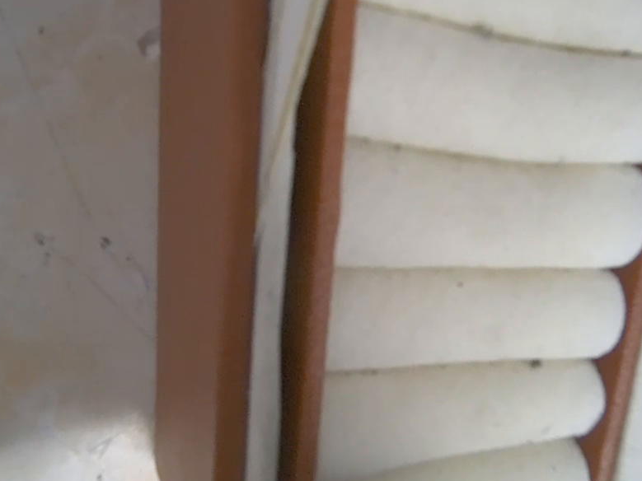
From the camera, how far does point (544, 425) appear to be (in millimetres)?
92

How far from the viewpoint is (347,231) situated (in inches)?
2.96

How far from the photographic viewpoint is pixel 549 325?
9.0 cm

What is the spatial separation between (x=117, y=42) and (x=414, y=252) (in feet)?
0.227

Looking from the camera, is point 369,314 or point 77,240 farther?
point 77,240

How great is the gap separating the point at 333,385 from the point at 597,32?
6.2cm

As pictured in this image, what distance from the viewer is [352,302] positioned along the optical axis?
0.077m

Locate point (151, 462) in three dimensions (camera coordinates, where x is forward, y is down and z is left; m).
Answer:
(0.124, 0.049, 0.040)

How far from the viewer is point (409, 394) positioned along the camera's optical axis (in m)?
0.083

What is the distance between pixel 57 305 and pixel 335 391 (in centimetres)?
6.4

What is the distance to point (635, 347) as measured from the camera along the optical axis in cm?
9.6

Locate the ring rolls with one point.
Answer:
(497, 231)

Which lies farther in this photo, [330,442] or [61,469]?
[61,469]

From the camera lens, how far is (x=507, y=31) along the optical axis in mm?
81

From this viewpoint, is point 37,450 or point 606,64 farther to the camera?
point 37,450

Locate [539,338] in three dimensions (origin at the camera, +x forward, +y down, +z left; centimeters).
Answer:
(9.0, 1.5, -3.5)

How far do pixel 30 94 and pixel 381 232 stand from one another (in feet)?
0.232

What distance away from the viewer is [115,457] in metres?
0.120
